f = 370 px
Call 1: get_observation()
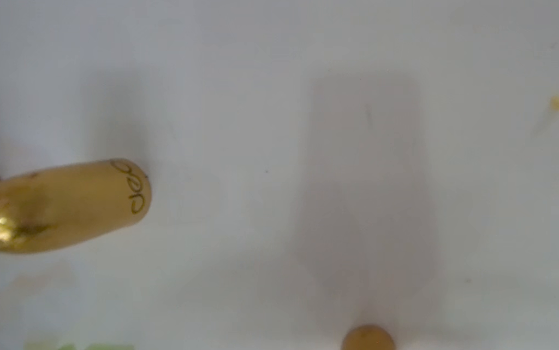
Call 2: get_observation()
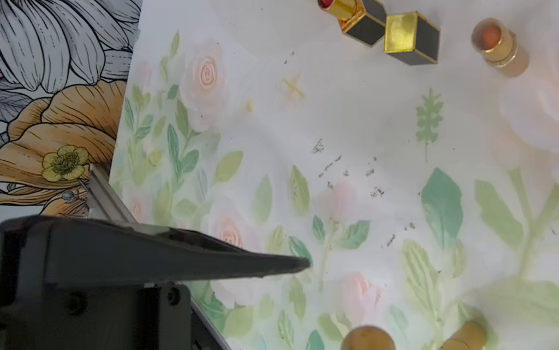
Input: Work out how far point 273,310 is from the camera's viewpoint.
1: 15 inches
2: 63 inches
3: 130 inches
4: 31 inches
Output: 1
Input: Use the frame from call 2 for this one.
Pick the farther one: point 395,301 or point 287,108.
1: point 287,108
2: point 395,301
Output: 1
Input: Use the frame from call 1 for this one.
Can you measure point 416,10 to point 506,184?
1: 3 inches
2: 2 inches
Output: 2
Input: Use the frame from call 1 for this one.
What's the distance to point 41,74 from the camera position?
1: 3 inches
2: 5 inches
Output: 2
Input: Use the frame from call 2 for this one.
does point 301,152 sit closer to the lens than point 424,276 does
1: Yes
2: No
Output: 2
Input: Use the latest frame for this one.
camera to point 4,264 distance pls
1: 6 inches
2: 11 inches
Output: 1
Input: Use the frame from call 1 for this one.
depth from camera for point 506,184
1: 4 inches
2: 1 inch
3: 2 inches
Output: 1
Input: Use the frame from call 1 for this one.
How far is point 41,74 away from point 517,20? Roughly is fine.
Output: 5 inches
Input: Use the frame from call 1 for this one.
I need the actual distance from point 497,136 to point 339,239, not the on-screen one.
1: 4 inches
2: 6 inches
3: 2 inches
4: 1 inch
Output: 3
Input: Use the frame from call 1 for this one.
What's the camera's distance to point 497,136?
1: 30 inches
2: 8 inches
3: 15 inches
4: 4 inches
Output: 4
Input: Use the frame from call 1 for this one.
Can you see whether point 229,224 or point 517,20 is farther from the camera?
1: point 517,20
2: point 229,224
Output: 2
